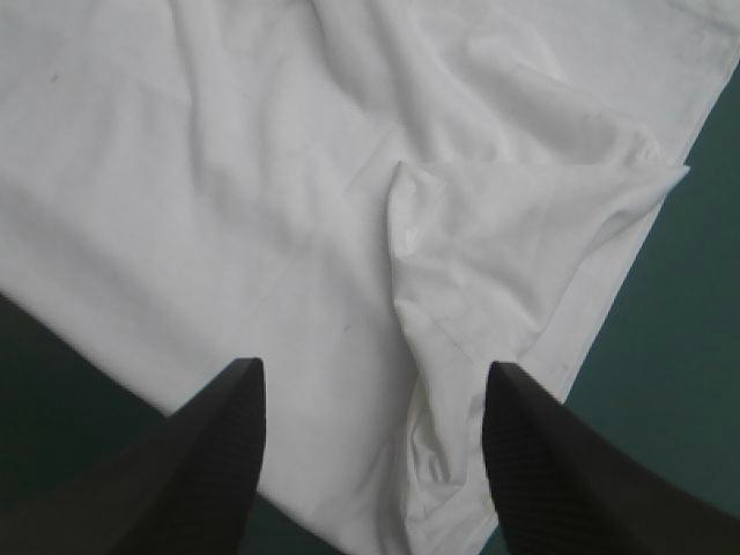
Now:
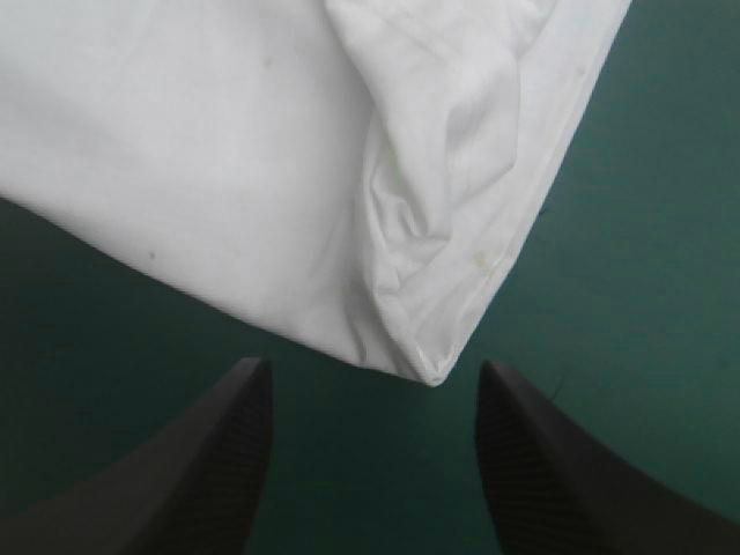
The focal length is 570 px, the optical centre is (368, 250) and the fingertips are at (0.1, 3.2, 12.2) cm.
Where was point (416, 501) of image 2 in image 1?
out of view
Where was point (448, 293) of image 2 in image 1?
[458, 525]
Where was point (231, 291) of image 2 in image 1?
[295, 498]
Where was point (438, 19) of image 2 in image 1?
[469, 326]
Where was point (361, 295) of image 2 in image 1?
[393, 520]
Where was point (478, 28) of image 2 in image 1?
[494, 337]
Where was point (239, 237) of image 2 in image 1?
[307, 455]
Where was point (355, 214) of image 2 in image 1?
[395, 451]
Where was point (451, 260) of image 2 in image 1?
[463, 499]
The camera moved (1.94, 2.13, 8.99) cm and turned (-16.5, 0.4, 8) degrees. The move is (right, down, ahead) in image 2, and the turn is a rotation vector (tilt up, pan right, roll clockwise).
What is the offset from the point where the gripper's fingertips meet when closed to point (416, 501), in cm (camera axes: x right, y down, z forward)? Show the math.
Match in image 1: out of view, so can't triangulate
Depth by eye: about 21.8 cm
Right of the camera = (x - centre x) * depth / focal length = (416 - 368) * 21.8 / 570 = 1.8 cm
Down from the camera = (y - centre y) * depth / focal length = (501 - 250) * 21.8 / 570 = 9.6 cm
Offset = (right, down, depth) - fingertips = (1.8, 9.6, 21.8) - (0.1, 3.2, 12.2) = (1.7, 6.4, 9.6) cm
Would the fingertips close on that exact spot? no
